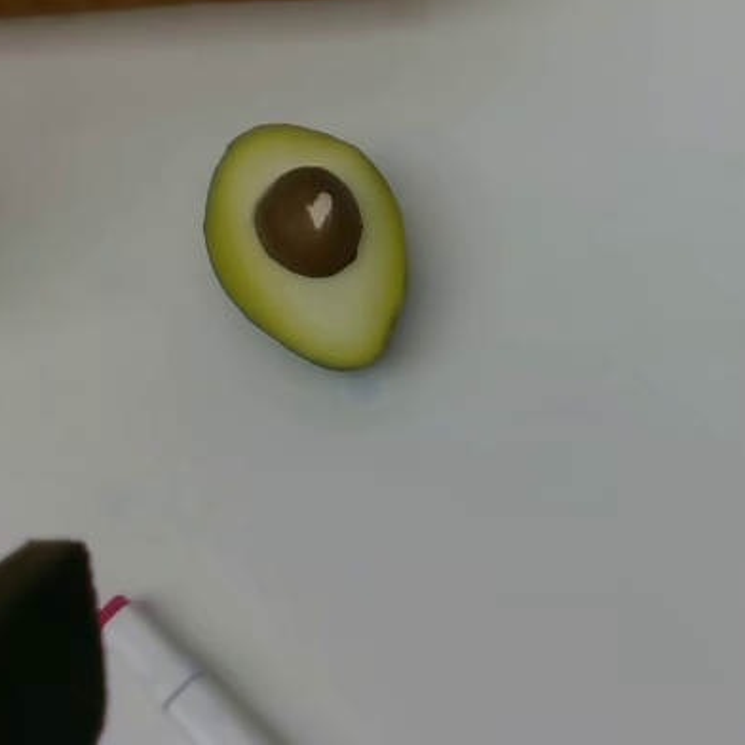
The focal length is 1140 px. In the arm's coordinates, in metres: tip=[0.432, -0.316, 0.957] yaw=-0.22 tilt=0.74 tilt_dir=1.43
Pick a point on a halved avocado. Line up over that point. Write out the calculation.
Halved avocado: pixel (306, 242)
Where the gripper would land: (563, 668)
Error right in the image ≈ -0.080 m
Error up in the image ≈ 0.131 m
Image right, in the arm's axes = (cos(yaw), sin(yaw)) = (cos(-0.22), sin(-0.22)) = (0.976, -0.218)
Image up, in the arm's axes = (-sin(yaw), cos(yaw)) = (0.218, 0.976)
Move = error right × image right + error up × image up = -0.080 × (0.976, -0.218) + 0.131 × (0.218, 0.976) = (-0.050, 0.145) m
New position = tip + move = (0.432, -0.316) + (-0.050, 0.145) = (0.382, -0.171) m
Distance to move = √((-0.050)² + 0.145²) = 0.153 m
Lined up to begin with (within 0.02 m)? 0.153 ≥ 0.02, so no
